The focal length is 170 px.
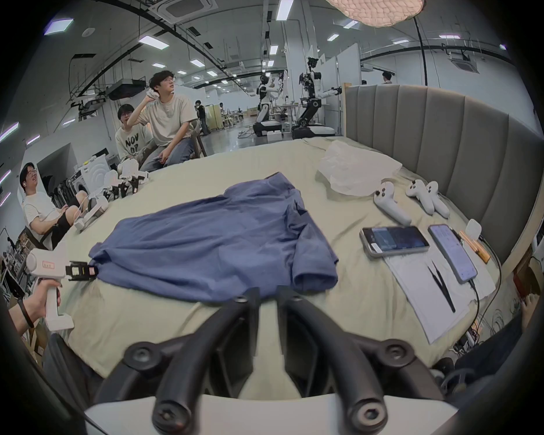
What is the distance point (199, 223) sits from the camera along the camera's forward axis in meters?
0.391

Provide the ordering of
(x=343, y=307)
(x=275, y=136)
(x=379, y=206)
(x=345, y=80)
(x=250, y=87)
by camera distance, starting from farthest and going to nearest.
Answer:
(x=250, y=87), (x=275, y=136), (x=345, y=80), (x=379, y=206), (x=343, y=307)

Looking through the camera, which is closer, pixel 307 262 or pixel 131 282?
pixel 307 262

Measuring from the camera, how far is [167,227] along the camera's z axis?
0.385 metres

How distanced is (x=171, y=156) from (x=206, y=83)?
675.2 cm

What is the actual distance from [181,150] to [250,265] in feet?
4.407

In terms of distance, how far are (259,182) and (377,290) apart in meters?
0.389

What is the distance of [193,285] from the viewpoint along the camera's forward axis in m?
0.237

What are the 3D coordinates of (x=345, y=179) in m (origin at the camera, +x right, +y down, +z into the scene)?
(0.200, -0.102, 0.412)

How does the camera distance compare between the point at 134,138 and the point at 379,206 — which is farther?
the point at 134,138

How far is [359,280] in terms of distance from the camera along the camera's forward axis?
0.228m

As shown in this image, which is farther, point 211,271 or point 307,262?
point 211,271

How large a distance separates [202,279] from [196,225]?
0.578ft

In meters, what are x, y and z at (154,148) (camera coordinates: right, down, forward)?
(-1.200, -0.702, 1.315)

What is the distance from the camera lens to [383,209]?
13.71 inches

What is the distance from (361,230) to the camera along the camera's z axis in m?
0.299

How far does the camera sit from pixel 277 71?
491.6cm

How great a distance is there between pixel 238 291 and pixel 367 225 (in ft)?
0.945

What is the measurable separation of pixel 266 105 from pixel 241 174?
3.781 metres

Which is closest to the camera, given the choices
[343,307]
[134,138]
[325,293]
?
[343,307]

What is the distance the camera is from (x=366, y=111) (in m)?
0.660

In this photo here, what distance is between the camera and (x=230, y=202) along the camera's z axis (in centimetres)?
43.0

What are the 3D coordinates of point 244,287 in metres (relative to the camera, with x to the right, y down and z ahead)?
(-0.039, 0.101, 0.224)
